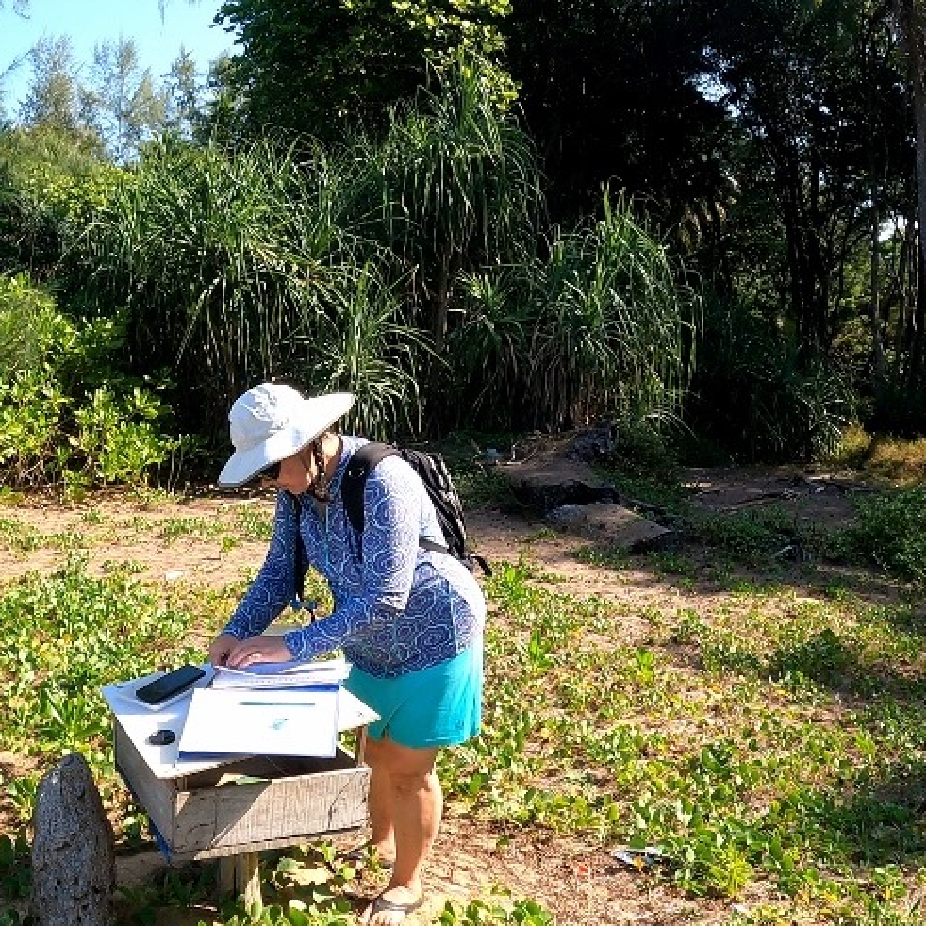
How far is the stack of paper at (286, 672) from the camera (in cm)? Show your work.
Edge pixels: (210, 677), (347, 673)
Actual size ~ 30.3 cm
Apparent size = sqrt((347 - 210)**2 + (677 - 673)**2) = 137 px
Focal length ~ 1290 px
Depth = focal length * actual size / apparent size = 1290 * 30.3 / 137 = 285.3 cm
